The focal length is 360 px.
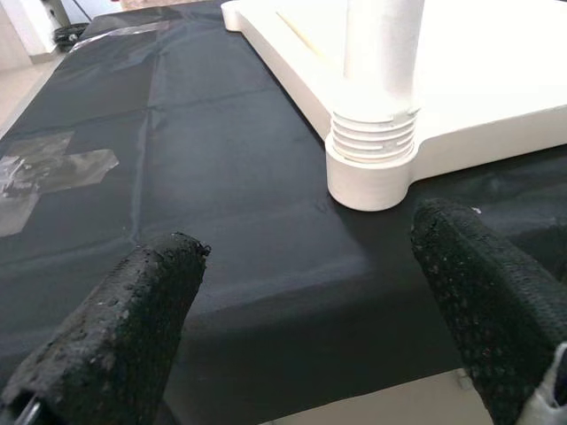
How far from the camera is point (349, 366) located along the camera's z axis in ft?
0.696

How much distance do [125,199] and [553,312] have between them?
0.834 ft

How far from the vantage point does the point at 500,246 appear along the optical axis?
0.242ft

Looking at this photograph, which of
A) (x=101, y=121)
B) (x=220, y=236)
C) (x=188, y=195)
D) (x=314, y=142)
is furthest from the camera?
(x=101, y=121)

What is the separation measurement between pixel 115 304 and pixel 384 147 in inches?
6.31

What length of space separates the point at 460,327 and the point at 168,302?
64 mm

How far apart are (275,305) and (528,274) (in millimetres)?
134

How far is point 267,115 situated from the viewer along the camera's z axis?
339 millimetres

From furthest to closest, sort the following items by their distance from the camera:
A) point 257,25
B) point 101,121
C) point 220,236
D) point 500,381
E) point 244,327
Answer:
point 257,25, point 101,121, point 220,236, point 244,327, point 500,381

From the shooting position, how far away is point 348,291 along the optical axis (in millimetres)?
188

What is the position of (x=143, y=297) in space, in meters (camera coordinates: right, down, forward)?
(-0.027, 0.016, 0.068)

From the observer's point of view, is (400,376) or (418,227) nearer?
(418,227)

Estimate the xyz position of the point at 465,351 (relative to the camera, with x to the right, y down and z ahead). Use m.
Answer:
(0.038, 0.030, 0.077)

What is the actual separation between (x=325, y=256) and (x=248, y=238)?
48mm

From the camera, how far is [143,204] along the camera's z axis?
250mm

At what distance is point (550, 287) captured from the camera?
2.46 inches

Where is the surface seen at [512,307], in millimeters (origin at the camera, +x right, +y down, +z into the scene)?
(40, 17, 63)

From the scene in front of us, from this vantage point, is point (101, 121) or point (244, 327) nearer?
point (244, 327)

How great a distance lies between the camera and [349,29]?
174mm

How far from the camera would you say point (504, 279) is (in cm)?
6.6

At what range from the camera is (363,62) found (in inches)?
6.87

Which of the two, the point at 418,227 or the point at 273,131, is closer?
the point at 418,227

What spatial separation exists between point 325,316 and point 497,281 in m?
0.127
